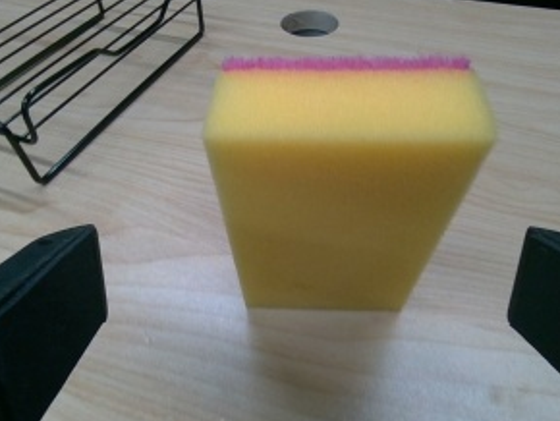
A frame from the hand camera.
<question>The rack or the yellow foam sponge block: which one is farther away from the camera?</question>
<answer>The rack.</answer>
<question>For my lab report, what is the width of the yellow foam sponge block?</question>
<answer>About 0.066 m.</answer>
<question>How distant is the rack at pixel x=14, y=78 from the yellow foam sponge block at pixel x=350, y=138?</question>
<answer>About 0.326 m.</answer>
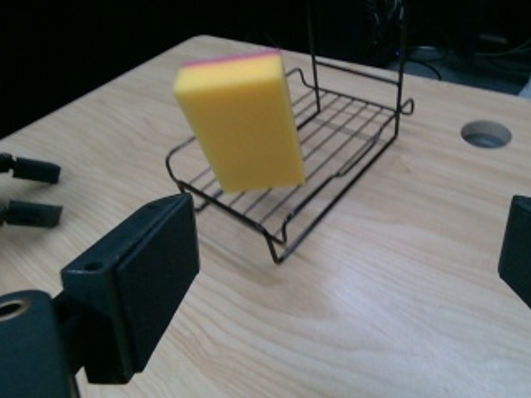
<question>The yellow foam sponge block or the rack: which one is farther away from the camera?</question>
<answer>The rack.</answer>
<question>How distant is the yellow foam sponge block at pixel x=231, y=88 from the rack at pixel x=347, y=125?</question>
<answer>About 0.212 m.</answer>
